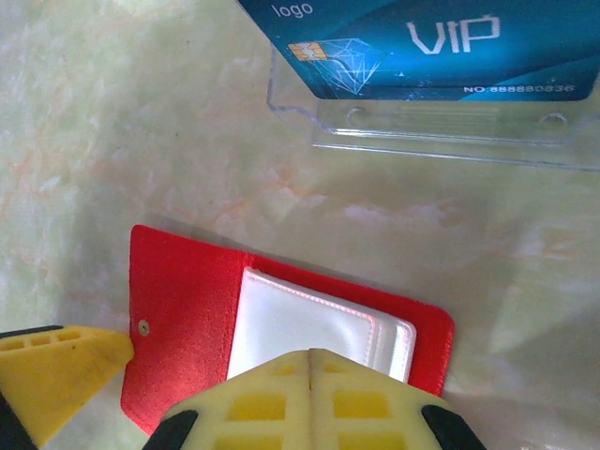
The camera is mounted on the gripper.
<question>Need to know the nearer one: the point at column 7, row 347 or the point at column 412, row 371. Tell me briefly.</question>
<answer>The point at column 412, row 371 sits closer.</answer>
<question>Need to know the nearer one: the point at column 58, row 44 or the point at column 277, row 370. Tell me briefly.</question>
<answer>The point at column 277, row 370 sits closer.</answer>
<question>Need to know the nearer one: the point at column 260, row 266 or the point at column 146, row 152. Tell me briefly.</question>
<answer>The point at column 260, row 266 sits closer.</answer>
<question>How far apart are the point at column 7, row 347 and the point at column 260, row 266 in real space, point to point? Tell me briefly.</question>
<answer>My estimate is 12.7 centimetres.</answer>
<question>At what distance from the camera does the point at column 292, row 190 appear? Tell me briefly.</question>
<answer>The point at column 292, row 190 sits about 15.1 centimetres away.</answer>
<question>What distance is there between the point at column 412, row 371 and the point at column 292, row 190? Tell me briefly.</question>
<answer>Best guess: 8.1 centimetres.</answer>
